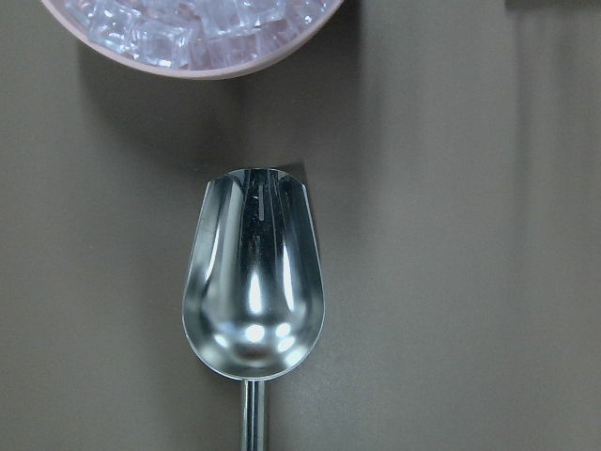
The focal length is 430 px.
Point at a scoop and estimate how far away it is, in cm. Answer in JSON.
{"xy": [254, 293], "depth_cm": 29.5}
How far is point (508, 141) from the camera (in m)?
0.32
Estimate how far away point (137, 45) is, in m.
0.24
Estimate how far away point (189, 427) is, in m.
0.34
